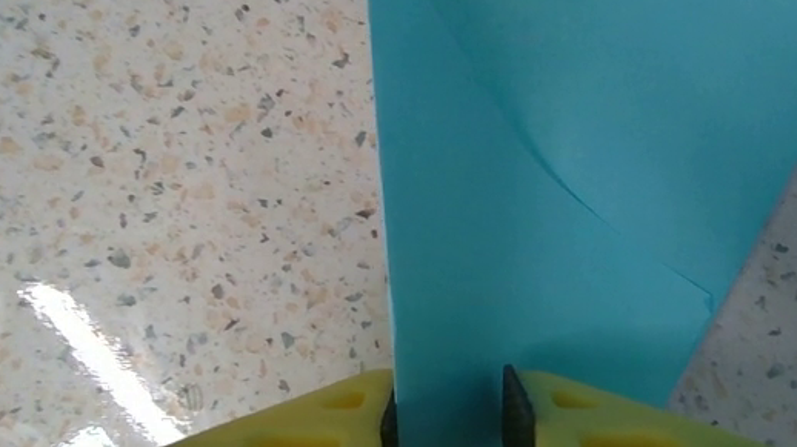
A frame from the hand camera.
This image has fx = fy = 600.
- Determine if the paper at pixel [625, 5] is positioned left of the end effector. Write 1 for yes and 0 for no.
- 0
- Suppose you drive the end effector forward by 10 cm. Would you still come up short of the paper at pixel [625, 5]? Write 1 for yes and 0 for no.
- 0
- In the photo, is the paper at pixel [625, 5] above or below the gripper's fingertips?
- above
